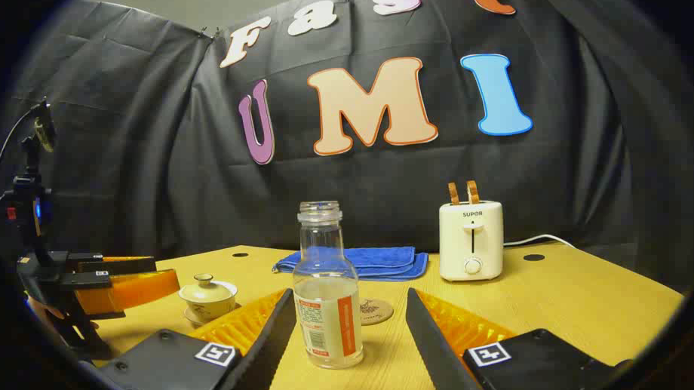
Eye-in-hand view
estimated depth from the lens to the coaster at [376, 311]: 0.296 m.
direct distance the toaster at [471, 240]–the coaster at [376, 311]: 0.197 m.
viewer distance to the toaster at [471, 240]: 0.351 m.
